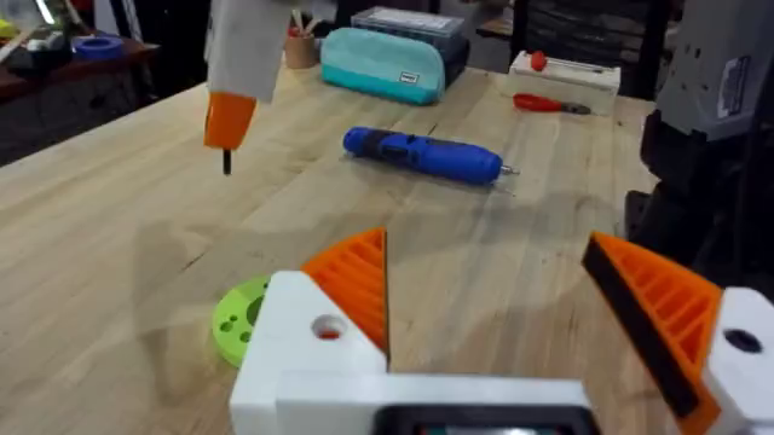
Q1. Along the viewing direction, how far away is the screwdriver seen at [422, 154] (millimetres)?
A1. Maybe 552 mm.

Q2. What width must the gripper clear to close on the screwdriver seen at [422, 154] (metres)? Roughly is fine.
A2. Something like 0.04 m.

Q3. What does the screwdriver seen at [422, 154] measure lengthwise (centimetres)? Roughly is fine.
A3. 23 cm end to end.

